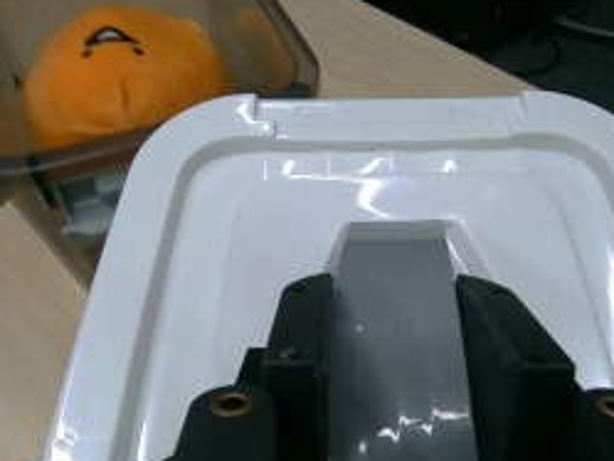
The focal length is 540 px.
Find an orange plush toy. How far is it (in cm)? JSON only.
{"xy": [126, 65], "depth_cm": 28.2}
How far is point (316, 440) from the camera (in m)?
0.076
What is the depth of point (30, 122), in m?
0.289
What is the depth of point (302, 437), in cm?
7.6
